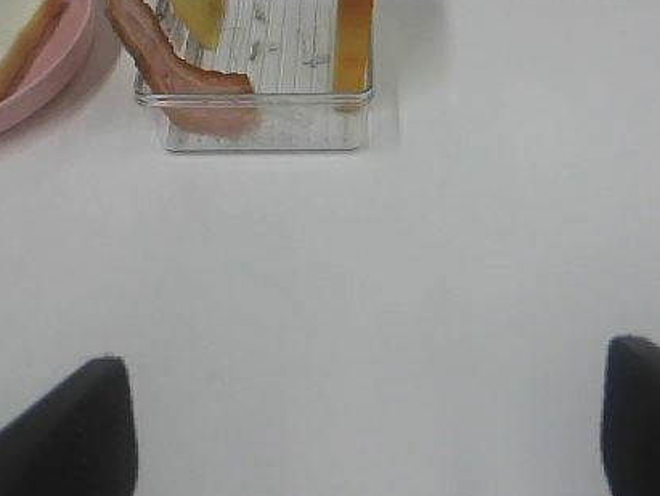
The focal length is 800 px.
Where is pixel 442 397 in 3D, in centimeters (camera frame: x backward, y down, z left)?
(-37.5, 6.9, -5.2)

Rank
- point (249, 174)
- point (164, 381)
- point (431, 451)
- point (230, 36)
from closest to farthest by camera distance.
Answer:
point (431, 451), point (164, 381), point (249, 174), point (230, 36)

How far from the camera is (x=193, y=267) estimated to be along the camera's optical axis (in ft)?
1.397

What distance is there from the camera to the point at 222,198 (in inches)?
17.85

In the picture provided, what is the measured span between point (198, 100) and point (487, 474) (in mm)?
243

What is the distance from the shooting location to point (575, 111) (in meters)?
0.481

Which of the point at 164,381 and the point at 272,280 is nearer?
the point at 164,381

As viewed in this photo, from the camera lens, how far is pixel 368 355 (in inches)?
15.34

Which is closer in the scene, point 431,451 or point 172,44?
point 431,451

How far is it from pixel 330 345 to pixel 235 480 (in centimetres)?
7.6

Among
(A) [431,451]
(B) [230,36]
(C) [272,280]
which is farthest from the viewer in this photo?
(B) [230,36]

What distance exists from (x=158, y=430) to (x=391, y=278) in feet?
0.441

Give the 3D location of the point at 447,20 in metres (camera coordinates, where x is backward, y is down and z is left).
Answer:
(-0.539, -0.156, -0.080)

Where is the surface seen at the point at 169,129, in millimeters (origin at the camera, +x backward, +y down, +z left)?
(-462, -69, 92)

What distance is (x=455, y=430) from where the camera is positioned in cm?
36.5

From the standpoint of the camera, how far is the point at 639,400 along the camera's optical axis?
0.349 feet

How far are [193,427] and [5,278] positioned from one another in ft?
0.448

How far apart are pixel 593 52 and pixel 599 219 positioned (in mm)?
141

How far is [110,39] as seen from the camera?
540mm

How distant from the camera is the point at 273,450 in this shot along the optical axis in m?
0.364

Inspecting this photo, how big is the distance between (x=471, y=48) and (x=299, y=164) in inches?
5.86

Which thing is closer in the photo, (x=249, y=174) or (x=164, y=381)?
(x=164, y=381)

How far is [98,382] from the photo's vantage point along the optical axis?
0.107 m
